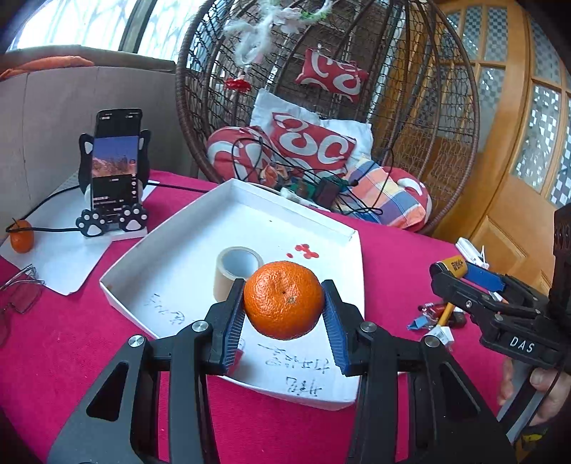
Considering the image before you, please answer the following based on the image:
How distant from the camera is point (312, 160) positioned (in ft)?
2.72

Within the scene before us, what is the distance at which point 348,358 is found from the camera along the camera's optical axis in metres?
0.06

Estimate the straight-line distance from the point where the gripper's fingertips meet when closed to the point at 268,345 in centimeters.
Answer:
10.6

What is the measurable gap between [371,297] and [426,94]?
3.522ft

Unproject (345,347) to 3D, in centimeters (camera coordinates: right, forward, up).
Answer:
(2.2, 6.8, -4.0)

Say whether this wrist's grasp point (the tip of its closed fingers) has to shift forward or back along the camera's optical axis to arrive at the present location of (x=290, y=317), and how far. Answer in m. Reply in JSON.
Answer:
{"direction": "back", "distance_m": 0.040}

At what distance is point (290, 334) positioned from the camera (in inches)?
3.62

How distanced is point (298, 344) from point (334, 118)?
3.471 ft

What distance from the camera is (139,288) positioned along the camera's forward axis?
196 millimetres

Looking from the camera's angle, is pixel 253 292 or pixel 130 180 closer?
pixel 253 292

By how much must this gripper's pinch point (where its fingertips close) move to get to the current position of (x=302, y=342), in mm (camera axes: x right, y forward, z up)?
(21, 84, -82)

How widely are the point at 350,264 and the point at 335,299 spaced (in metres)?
0.25

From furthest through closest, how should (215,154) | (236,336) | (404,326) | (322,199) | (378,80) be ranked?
1. (378,80)
2. (322,199)
3. (215,154)
4. (404,326)
5. (236,336)

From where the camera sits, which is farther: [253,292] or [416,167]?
[416,167]

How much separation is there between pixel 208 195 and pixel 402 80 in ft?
3.34

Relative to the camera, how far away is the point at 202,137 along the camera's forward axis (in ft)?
1.69

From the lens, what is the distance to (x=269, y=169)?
20.31 inches

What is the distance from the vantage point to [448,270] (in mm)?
143

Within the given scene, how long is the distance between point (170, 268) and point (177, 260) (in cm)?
1.6

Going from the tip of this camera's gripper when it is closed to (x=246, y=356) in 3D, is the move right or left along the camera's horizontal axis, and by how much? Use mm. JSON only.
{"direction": "left", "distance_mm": 35}

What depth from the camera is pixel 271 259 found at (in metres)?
0.31

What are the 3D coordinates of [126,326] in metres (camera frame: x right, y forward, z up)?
(-0.151, 0.159, -0.090)

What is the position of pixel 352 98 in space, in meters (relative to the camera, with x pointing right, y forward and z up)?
(0.326, 0.856, 0.632)

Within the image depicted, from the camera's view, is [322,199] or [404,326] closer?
[404,326]

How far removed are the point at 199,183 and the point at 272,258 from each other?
0.24 meters

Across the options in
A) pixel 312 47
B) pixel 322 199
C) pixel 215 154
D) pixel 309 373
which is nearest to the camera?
pixel 309 373

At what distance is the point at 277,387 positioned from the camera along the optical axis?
0.543 ft
